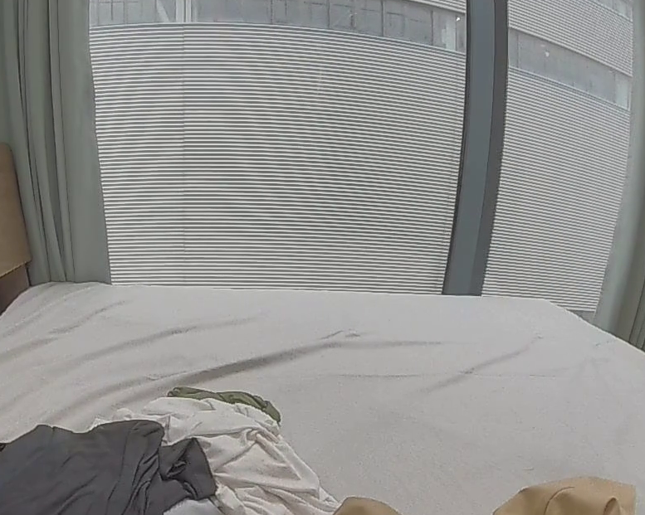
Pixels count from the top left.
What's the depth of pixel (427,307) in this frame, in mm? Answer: 1407 mm.
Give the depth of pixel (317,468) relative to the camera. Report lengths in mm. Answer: 526 mm.
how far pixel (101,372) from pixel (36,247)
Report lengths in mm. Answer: 772 mm.
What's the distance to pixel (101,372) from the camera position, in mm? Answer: 669 mm.
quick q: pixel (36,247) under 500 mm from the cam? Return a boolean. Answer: False
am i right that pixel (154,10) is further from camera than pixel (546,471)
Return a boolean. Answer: True
